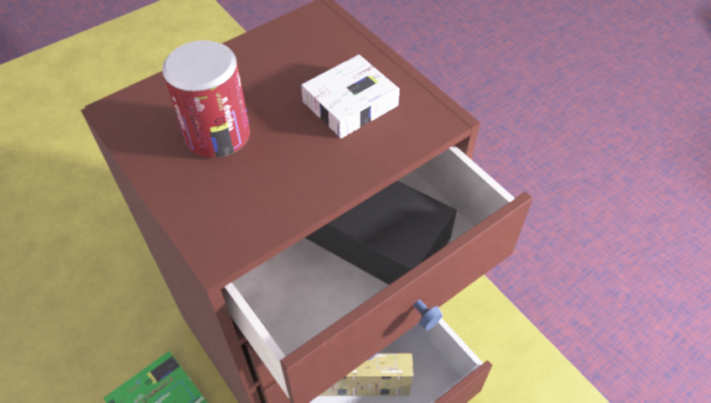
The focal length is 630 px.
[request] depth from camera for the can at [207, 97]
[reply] 631 millimetres
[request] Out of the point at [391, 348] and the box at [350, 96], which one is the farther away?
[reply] the point at [391, 348]
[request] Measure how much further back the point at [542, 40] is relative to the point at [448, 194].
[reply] 1785 millimetres
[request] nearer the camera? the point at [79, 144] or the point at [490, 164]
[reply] the point at [79, 144]
